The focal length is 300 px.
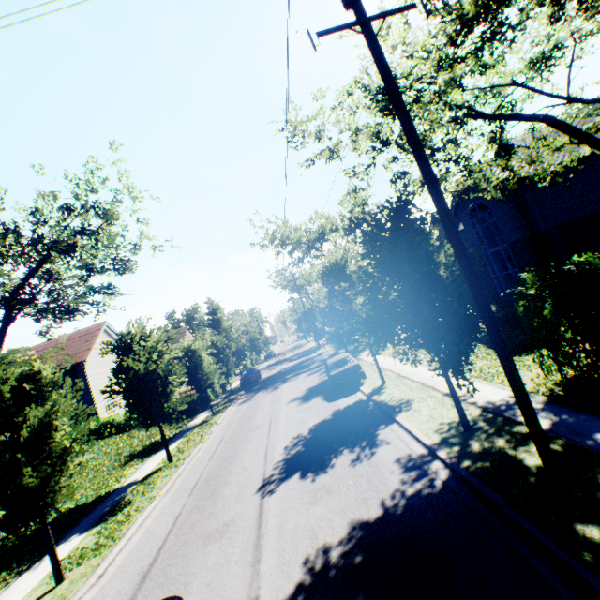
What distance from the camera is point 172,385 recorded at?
14.1m

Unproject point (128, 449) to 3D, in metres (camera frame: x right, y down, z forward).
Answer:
(-11.36, 9.93, 19.92)

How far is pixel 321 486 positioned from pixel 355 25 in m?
10.3

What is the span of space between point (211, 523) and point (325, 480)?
3229mm

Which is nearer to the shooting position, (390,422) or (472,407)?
(472,407)

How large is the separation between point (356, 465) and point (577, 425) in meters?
5.08

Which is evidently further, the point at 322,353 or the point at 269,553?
the point at 322,353

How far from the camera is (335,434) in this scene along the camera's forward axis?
10859 millimetres

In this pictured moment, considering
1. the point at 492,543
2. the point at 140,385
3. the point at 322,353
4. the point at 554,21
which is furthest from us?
the point at 322,353

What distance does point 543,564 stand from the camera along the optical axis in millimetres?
4000

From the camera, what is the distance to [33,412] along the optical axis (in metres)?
7.32

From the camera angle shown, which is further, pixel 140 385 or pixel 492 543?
pixel 140 385

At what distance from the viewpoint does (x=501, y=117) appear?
11.4m

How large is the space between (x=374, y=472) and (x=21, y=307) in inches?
642

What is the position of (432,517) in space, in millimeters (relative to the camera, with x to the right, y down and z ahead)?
(2422, 3962, 5477)

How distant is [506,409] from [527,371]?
120 inches

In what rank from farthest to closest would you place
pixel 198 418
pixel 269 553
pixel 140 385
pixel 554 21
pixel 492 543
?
1. pixel 198 418
2. pixel 140 385
3. pixel 554 21
4. pixel 269 553
5. pixel 492 543

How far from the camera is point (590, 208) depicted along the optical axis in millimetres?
17969

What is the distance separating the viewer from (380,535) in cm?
548

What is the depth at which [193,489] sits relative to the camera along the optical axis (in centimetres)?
1056

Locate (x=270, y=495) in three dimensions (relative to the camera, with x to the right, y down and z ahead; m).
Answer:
(-0.81, 5.39, 8.27)

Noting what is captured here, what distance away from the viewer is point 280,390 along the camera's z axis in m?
23.3

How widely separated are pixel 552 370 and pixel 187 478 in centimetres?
1330
